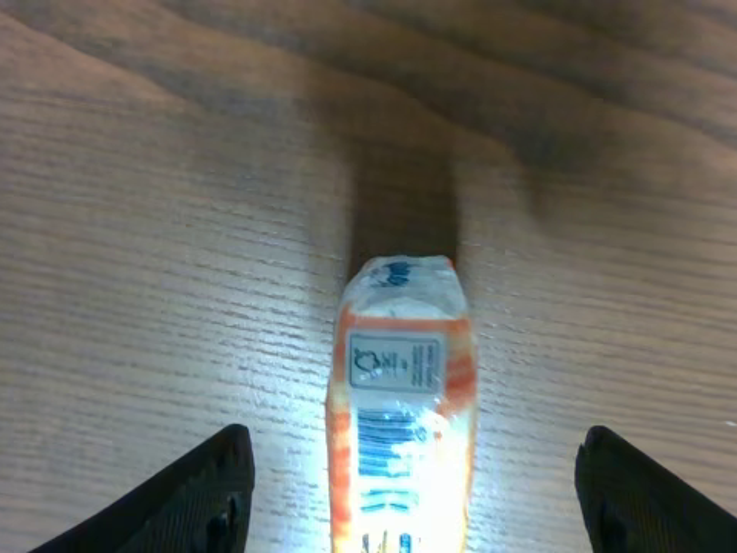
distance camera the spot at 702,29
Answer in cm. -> 12.0 centimetres
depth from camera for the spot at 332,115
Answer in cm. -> 13.3 centimetres
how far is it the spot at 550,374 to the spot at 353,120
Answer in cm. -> 9.3 centimetres
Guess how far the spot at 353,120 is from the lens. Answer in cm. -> 13.3 centimetres
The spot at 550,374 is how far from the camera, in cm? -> 14.6 centimetres
